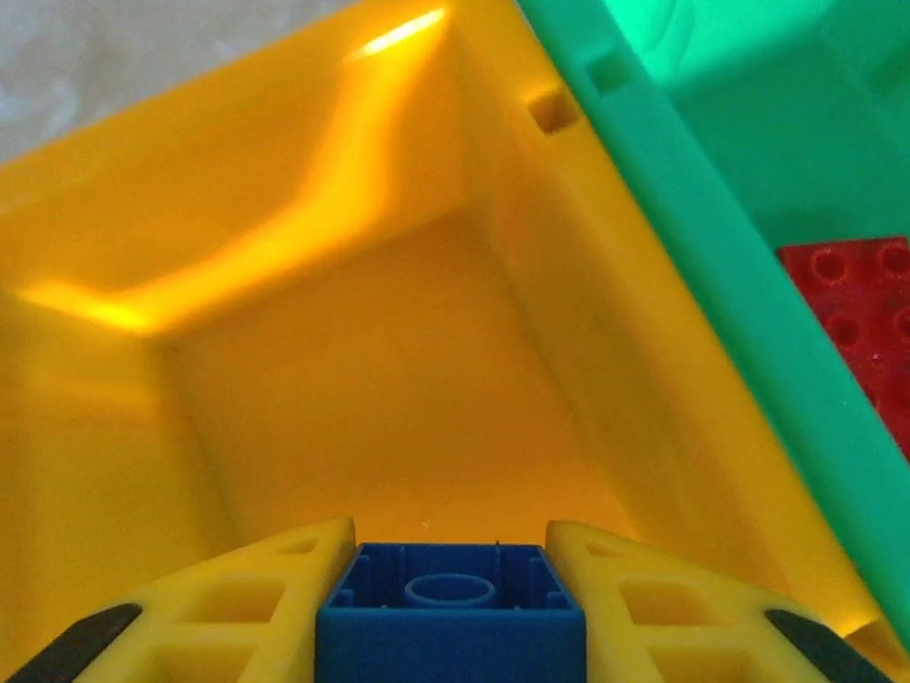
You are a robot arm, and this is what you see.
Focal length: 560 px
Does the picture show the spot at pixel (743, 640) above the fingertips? No
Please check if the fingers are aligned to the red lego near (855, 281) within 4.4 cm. No
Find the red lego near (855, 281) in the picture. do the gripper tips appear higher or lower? Lower
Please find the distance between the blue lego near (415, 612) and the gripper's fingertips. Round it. 3 cm
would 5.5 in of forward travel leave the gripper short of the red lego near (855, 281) No
